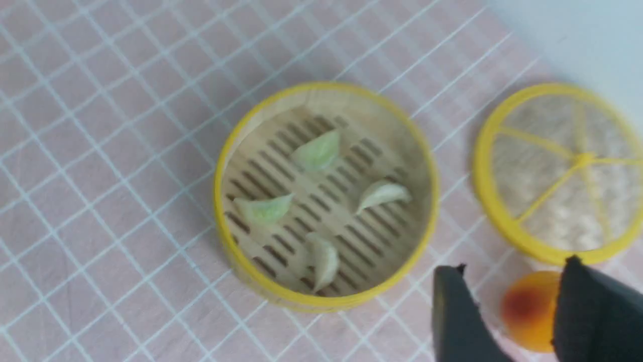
> How much distance separates the camera from the pear at (528, 309)? Answer in inches. Use a full sentence.
Measured from the camera, the pear at (528, 309) is 17.2 inches away.
> i need the depth for point (606, 24)
Answer in inches. Use a full sentence.
The scene depth at point (606, 24) is 20.4 inches.
> Is it point (397, 306) or point (455, 113) that's closer to the camera? Use a full sentence.
Of point (397, 306) and point (455, 113), nearest the camera position is point (397, 306).
> Can you tell how far point (367, 127) is from the camera? Answer in inches. Use a full sentence.
The range from the camera to point (367, 127) is 19.6 inches.
